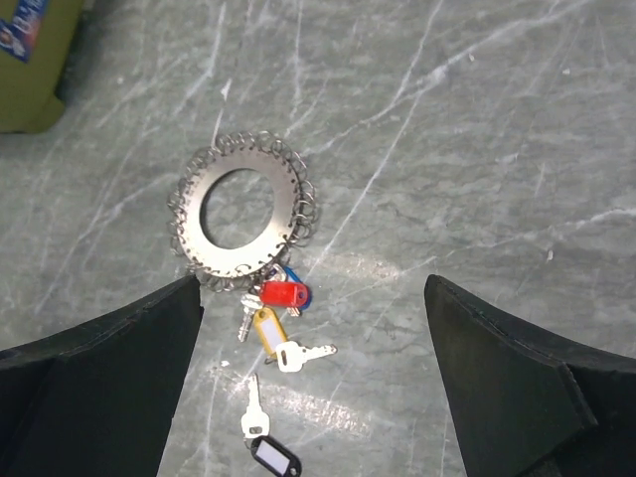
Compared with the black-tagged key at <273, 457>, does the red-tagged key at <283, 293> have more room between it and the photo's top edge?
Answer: no
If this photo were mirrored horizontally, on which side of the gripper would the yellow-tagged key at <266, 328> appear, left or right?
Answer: right
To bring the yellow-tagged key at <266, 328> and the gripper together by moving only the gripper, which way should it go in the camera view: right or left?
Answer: left
